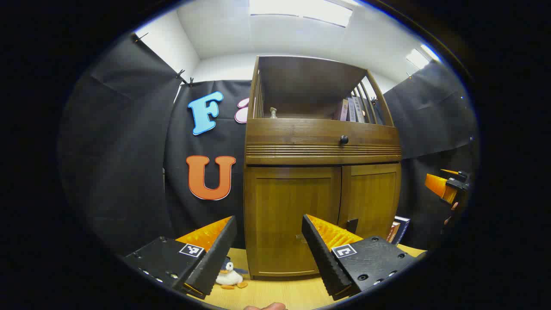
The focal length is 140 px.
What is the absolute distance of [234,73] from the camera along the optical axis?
1.076m

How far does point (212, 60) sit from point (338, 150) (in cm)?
176.8

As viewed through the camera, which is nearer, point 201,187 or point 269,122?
point 269,122

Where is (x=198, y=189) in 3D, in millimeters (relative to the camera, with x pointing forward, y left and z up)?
(671, 426, -212)

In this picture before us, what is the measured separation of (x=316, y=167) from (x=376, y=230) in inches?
15.00

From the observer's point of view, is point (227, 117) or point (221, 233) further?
point (227, 117)

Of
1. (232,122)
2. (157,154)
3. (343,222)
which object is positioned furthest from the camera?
(232,122)

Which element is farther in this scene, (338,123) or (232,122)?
(232,122)

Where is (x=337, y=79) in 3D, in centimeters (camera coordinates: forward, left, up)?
(60.9, -35.8, 50.0)

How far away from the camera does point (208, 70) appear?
110.4 centimetres

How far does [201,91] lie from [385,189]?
1205mm

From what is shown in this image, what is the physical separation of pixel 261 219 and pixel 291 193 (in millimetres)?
114

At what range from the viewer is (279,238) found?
1.070 feet

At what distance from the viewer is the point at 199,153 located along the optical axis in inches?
28.16

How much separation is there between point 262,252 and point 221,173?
51.3 cm

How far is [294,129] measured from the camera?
0.357m

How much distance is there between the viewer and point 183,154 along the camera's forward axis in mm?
679

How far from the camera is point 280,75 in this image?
61.9cm

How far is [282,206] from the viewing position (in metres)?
0.333

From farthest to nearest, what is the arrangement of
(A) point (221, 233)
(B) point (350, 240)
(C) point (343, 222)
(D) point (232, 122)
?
1. (D) point (232, 122)
2. (C) point (343, 222)
3. (A) point (221, 233)
4. (B) point (350, 240)

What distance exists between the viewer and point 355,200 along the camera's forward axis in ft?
1.096

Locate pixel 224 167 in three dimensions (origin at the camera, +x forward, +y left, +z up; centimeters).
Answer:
(71.6, 27.0, -6.8)

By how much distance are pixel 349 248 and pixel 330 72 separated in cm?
81.3
